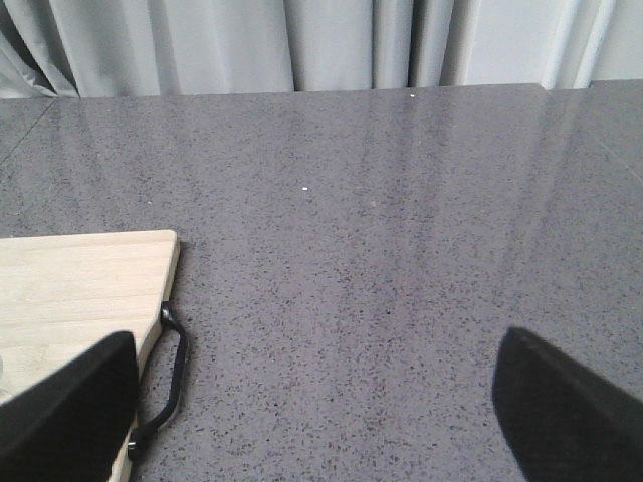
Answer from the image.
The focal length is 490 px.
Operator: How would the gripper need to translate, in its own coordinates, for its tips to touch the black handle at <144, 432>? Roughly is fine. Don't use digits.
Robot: Left by ten centimetres, down by fourteen centimetres, forward by thirteen centimetres
